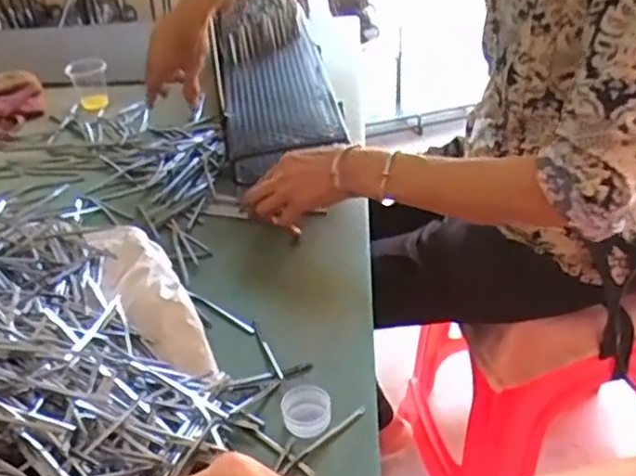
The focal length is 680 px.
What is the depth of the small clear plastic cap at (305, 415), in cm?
56.2
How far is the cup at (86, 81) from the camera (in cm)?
111.4
